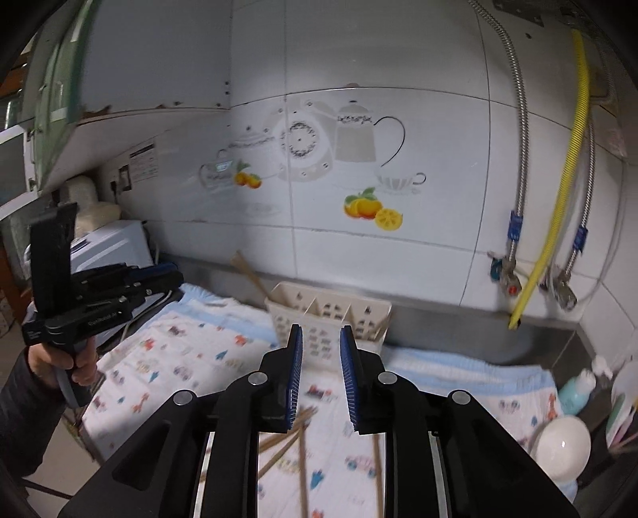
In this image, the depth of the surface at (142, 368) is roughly 40.0 cm.
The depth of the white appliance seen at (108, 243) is 43.6 cm.
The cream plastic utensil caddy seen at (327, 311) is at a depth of 42.1 cm.
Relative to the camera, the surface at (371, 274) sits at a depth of 44.1 cm.
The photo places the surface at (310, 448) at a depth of 29.2 cm.
